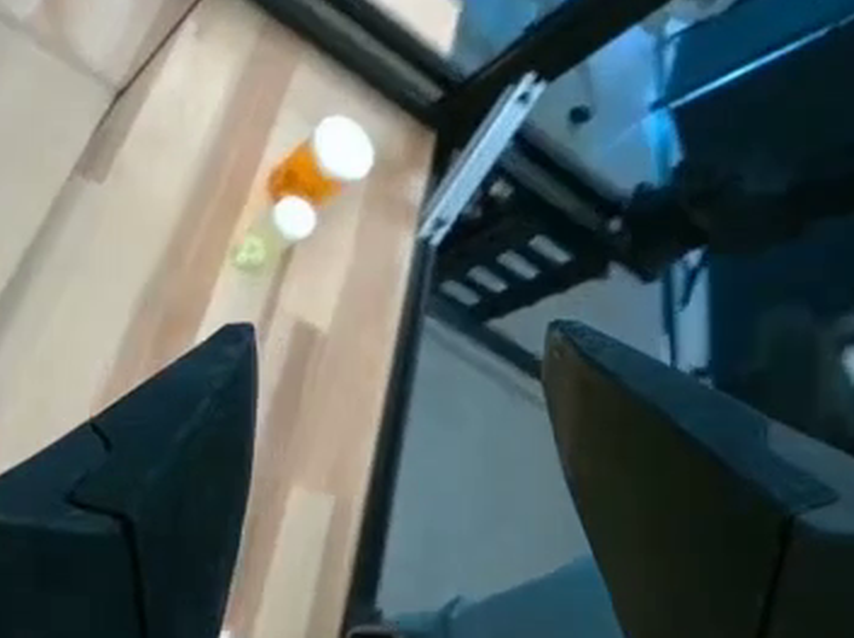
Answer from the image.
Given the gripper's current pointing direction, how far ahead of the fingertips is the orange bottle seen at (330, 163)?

386 mm.

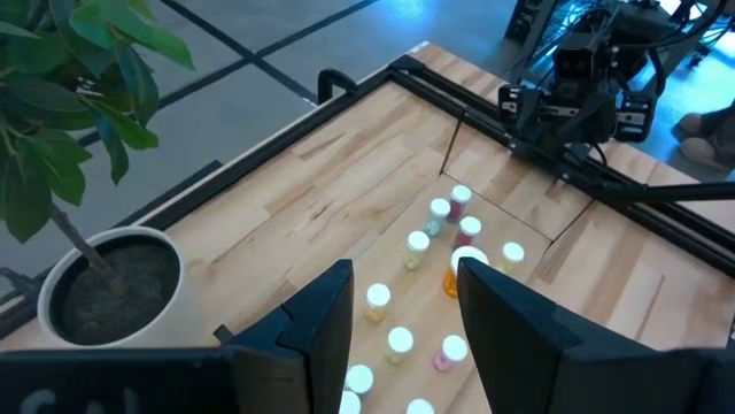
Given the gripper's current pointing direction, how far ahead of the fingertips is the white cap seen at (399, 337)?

229 mm.

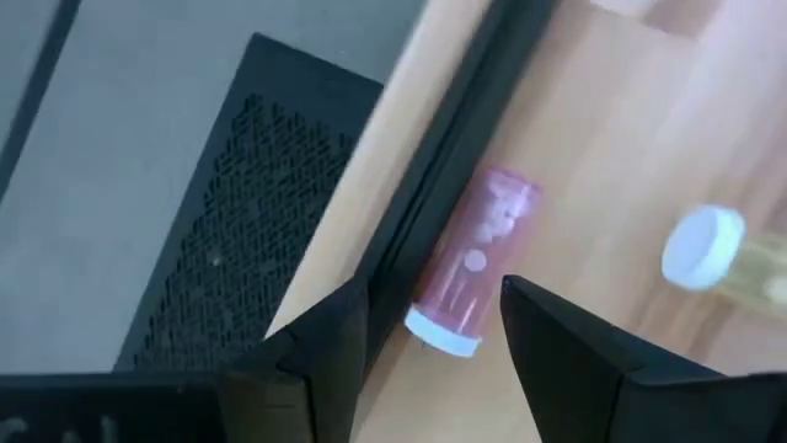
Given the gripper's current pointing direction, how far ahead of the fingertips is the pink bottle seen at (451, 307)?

37 mm.

